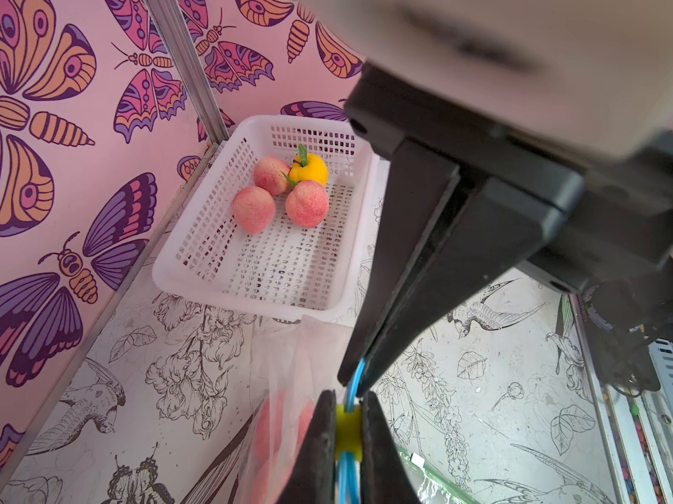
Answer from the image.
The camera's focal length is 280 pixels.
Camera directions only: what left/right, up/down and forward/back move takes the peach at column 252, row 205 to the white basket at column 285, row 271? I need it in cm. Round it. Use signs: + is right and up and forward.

[5, -10, 1]

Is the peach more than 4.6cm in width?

Yes

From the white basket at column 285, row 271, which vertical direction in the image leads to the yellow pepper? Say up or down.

up

